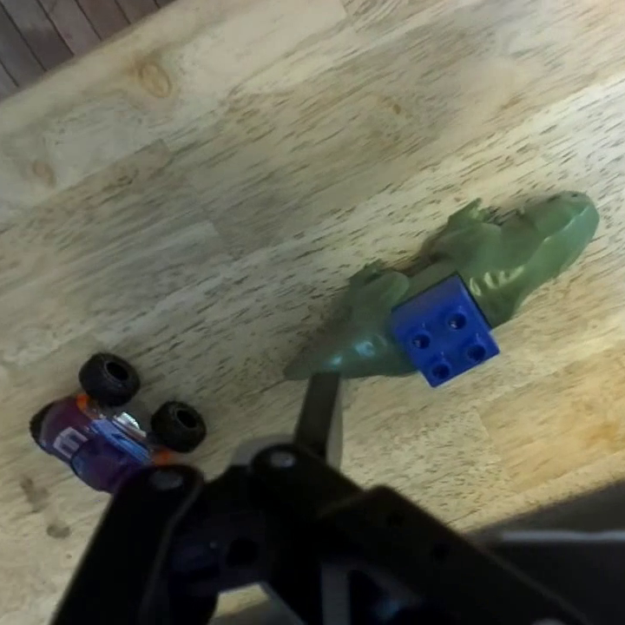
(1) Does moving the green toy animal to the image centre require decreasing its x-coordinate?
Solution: Yes.
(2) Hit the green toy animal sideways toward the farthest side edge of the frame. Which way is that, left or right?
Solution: Left.
